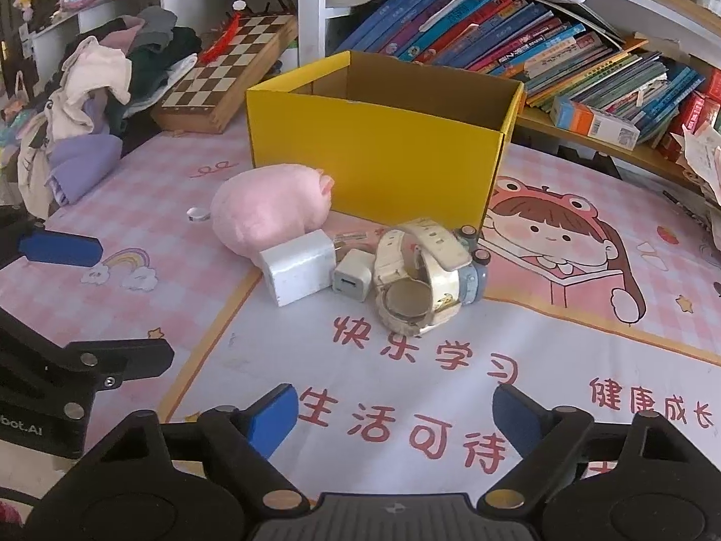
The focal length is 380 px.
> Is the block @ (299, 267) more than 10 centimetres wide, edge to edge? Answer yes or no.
No
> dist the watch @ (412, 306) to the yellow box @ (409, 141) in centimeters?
13.1 centimetres
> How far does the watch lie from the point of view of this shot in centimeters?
27.1 centimetres
